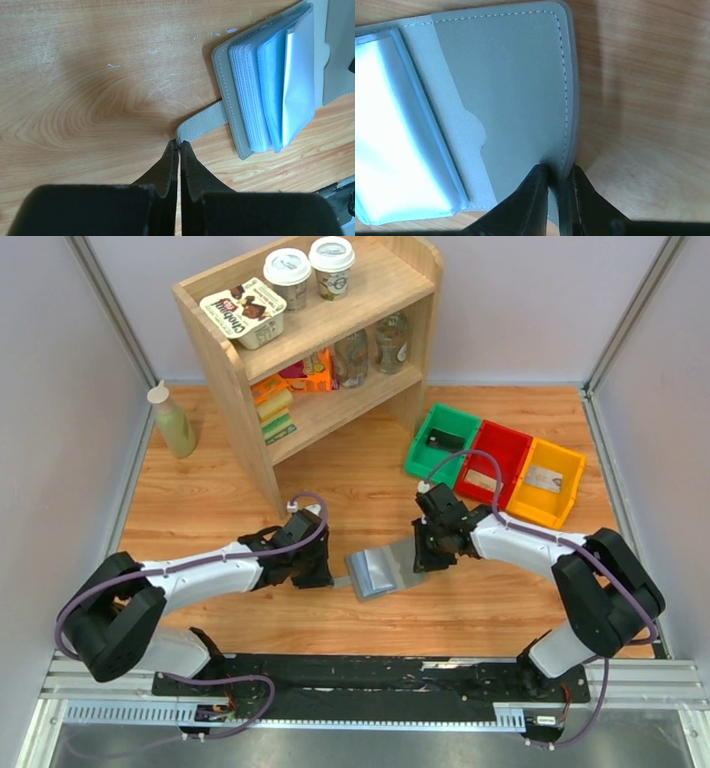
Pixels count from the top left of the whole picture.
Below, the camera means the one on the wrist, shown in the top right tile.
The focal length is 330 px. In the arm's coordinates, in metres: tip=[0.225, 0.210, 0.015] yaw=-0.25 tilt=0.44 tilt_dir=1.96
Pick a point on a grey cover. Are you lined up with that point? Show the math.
Grey cover: pixel (511, 81)
Going straight down, the gripper lands at: (546, 166)
Offset right in the image ≈ -0.014 m
Offset up in the image ≈ 0.041 m
Image right, in the arm's axes = (cos(yaw), sin(yaw)) = (cos(-0.25), sin(-0.25)) = (0.969, -0.247)
Image up, in the arm's axes = (-sin(yaw), cos(yaw)) = (0.247, 0.969)
Move = offset right × image right + offset up × image up = -0.014 × (0.969, -0.247) + 0.041 × (0.247, 0.969) = (-0.003, 0.043) m
Goal = tip + move = (0.225, 0.210) + (-0.003, 0.043) = (0.222, 0.253) m
Distance to move = √((-0.003)² + 0.043²) = 0.043 m
Lined up (within 0.02 m)? 0.043 ≥ 0.02, so no
